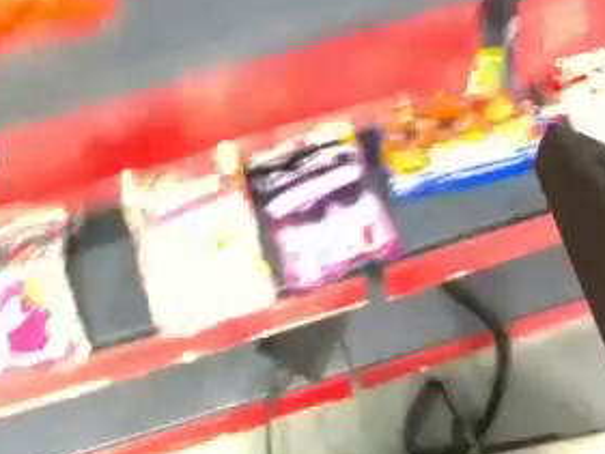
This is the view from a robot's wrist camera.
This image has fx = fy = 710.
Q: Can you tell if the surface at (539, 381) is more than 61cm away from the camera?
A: yes
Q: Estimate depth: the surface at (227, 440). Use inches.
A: I'd estimate 40.7in.
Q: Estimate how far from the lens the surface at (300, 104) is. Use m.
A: 0.299m from the camera.
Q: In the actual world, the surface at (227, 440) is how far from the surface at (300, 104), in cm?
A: I get 82.6cm.
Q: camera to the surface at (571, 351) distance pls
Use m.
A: Estimated at 1.111m.
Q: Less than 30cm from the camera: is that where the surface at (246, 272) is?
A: no
